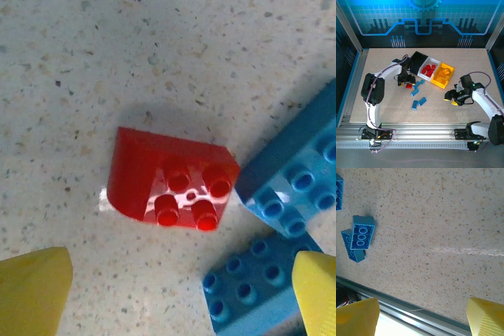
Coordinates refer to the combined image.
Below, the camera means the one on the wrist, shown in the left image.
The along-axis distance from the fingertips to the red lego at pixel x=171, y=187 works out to 19 mm.
